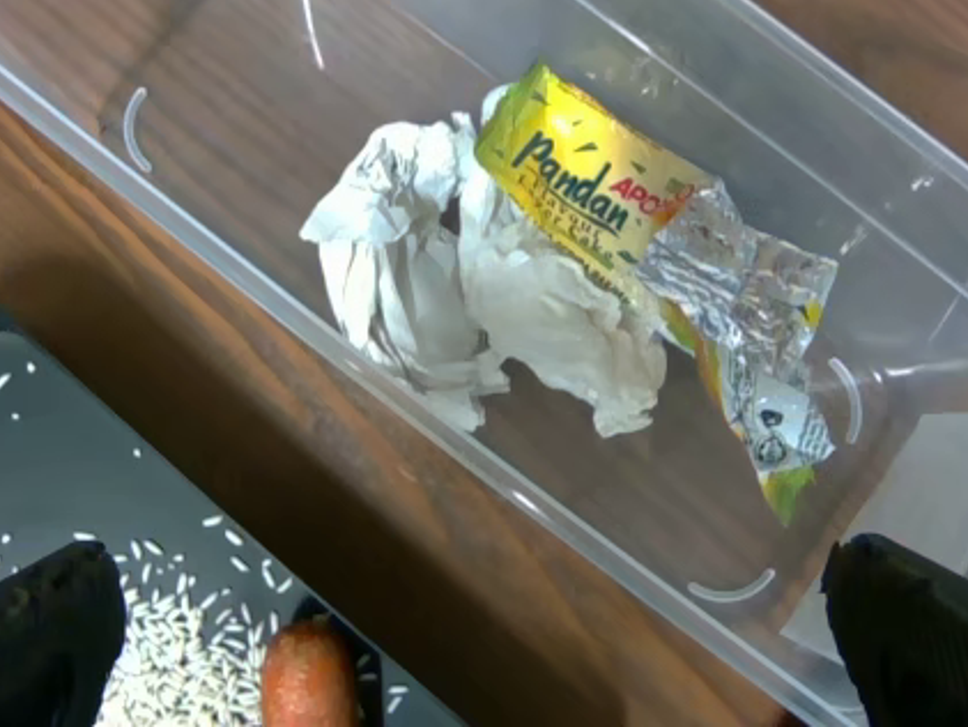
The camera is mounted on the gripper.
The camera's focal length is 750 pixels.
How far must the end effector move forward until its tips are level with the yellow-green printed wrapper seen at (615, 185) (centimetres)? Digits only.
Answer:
16.5
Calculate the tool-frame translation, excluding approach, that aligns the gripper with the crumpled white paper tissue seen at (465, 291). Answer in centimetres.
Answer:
left 0.1, down 2.6
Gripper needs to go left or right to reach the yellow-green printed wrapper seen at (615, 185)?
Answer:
right
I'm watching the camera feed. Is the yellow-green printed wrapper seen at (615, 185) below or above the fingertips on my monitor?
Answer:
above
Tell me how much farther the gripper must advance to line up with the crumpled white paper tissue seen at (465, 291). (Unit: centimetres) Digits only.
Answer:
14.7
